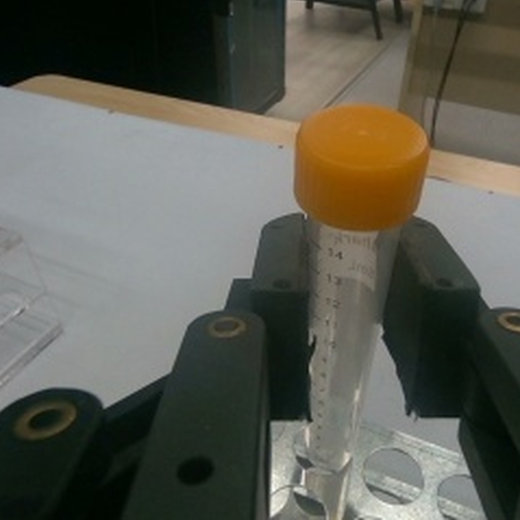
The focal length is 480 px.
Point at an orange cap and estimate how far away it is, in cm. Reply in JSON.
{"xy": [360, 144], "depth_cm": 6.2}
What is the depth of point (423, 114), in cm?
158.2
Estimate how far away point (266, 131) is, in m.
0.538
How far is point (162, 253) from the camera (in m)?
0.336
